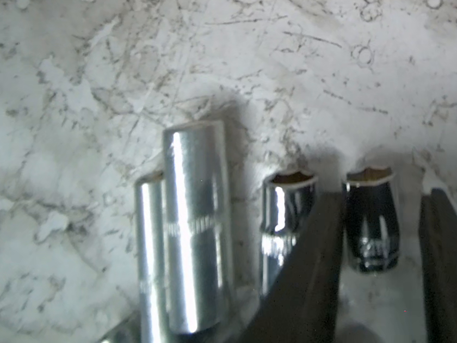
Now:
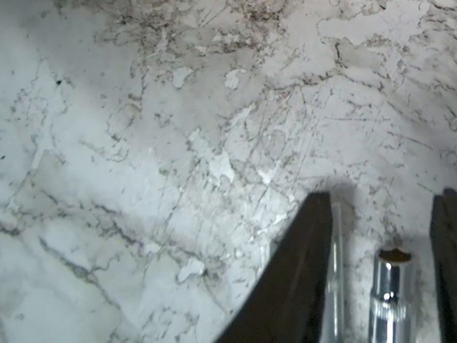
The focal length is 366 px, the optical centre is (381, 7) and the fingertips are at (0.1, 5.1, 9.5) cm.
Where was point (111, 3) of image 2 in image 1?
out of view
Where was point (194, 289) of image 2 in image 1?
[58, 248]
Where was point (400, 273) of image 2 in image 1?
[293, 197]
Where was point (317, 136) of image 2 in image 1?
[197, 47]
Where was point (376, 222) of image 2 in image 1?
[275, 143]
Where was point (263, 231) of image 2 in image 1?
[137, 169]
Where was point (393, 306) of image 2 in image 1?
[283, 238]
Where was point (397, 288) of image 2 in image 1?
[289, 216]
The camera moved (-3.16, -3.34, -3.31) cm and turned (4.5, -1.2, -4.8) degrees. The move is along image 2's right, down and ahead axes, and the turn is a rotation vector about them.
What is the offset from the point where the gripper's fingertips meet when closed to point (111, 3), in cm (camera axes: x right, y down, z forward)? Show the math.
Match in image 1: out of view, so can't triangulate
Depth: about 17.6 cm
Right of the camera = (x - centre x) * depth / focal length = (111 - 381) * 17.6 / 366 = -13.0 cm
Down from the camera = (y - centre y) * depth / focal length = (3 - 7) * 17.6 / 366 = -0.2 cm
From the fingertips = (right, down, depth) - fingertips = (-13.0, -0.2, 17.6) - (0.1, 5.1, 9.5) = (-13.1, -5.3, 8.1) cm
Is that point where the fingertips would close? no
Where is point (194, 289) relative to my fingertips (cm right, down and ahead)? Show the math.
Match in image 1: (58, 248)
Lens distortion: small
With the camera's turn undone = (58, 248) rotated by (-4.5, 1.2, 4.8) degrees = (34, 257)
Parallax in x = 34 - 194 = -160 px
Pixels from centre = 34 - 381 = -347 px
Depth = (focal length * move right - pixels from centre * move ahead) / parallax = (366 * (-3.16) - (-347) * (-3.31)) / (-160) = (-1156.56 - 1148.57) / (-160) = -2305.13 / (-160) = 14.4 cm
Right of the camera: about -7.4 cm
Down from the camera: about 10.4 cm
From the fingertips = (right, down, depth) - fingertips = (-7.4, 10.4, 14.4) - (0.1, 5.1, 9.5) = (-7.5, 5.3, 4.9) cm
Is that point where the fingertips would close? no
